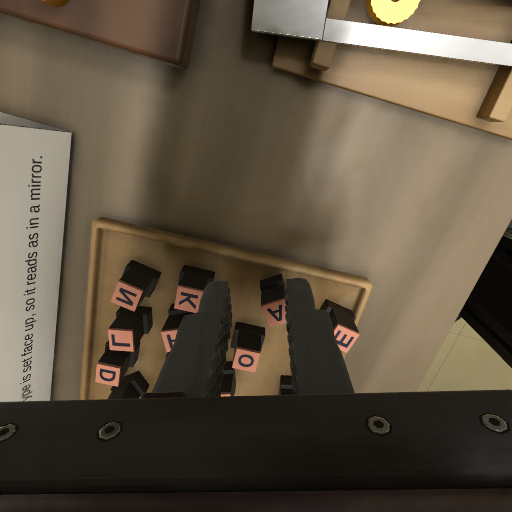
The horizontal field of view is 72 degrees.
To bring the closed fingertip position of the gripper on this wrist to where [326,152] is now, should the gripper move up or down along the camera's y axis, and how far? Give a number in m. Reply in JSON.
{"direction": "up", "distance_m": 0.083}

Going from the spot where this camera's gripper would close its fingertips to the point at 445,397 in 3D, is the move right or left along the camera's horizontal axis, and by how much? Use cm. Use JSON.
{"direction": "right", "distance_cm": 3.7}

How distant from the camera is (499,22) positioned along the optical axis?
0.613 feet

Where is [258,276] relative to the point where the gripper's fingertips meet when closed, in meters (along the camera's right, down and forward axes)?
(0.001, -0.005, 0.082)

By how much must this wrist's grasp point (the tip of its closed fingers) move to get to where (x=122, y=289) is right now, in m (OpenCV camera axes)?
(-0.082, 0.001, 0.052)

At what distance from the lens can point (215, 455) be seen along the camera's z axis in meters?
0.061

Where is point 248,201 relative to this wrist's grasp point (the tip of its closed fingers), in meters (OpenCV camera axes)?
(-0.006, -0.055, 0.068)

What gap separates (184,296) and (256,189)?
8.1 cm

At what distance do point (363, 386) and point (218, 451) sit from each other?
9.81 inches

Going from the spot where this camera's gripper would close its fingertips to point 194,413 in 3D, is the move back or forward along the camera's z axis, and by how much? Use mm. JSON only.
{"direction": "back", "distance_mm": 92}

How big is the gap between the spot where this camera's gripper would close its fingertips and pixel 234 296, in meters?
0.090

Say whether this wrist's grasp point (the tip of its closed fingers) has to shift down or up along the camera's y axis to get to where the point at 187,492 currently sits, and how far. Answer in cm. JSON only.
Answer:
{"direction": "down", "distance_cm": 1.9}

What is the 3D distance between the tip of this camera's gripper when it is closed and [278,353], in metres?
0.119

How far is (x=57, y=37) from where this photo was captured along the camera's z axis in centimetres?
20.0

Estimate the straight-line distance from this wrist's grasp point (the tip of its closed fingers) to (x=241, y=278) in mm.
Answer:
84

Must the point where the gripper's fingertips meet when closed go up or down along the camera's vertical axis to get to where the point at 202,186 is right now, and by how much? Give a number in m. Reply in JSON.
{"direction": "up", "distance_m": 0.064}

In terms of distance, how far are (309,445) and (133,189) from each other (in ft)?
0.672

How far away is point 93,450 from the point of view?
0.064 m

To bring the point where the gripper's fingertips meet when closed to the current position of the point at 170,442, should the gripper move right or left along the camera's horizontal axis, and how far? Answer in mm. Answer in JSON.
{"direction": "left", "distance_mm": 16}

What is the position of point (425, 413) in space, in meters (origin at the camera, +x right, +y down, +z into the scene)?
(0.032, 0.030, 0.067)
